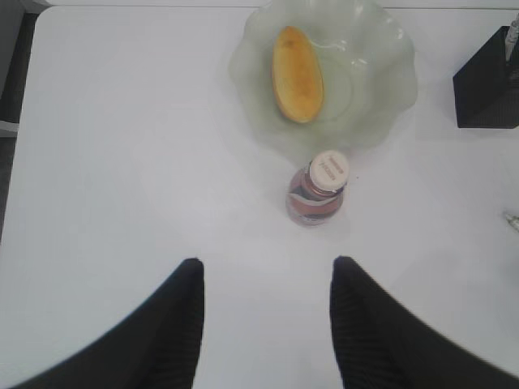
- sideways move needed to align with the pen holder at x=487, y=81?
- Right 24.4 cm.
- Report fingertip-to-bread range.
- 36.9 cm.
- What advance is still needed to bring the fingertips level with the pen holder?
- 34.9 cm.
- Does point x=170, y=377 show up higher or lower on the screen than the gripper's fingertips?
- Lower.
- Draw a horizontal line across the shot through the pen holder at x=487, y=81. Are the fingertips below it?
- Yes.
